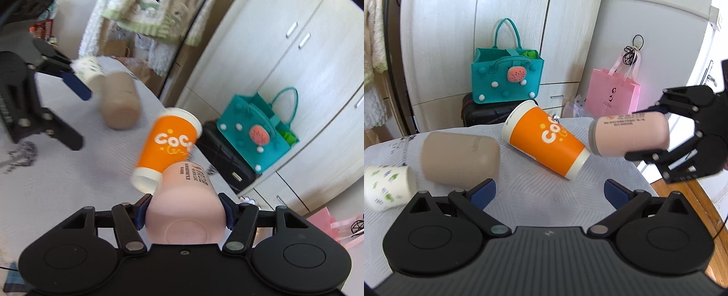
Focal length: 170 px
what is distance of the surface at (554,146) to the camera -> 255 mm.
what is distance of the pink gift bag seen at (611,95) to the camera -> 822 mm.
what is distance of the tan cup seen at (459,156) to the camera -> 191 mm.
what is distance of the teal felt bag seen at (507,75) to the camera -> 604 mm.
